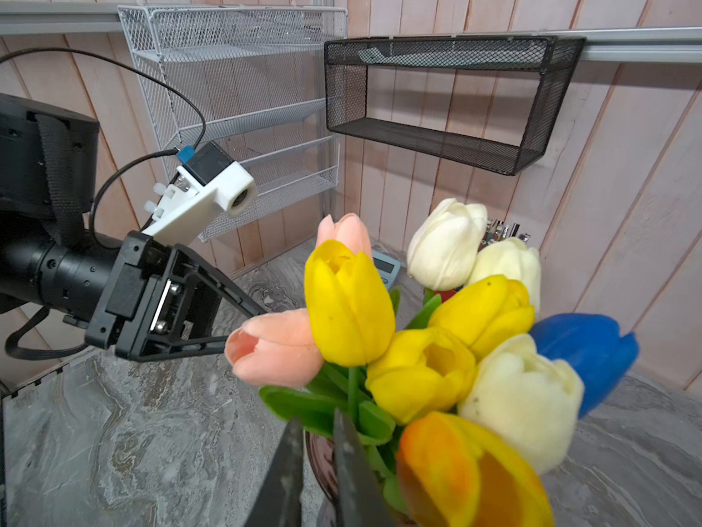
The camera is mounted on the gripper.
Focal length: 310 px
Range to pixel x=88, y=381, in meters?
0.436

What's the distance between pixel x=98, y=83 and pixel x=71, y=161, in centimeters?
38.5

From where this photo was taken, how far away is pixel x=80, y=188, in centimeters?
17.4

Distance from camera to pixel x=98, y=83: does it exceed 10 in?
yes

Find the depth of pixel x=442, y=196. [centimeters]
64.1

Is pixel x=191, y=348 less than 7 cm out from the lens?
no

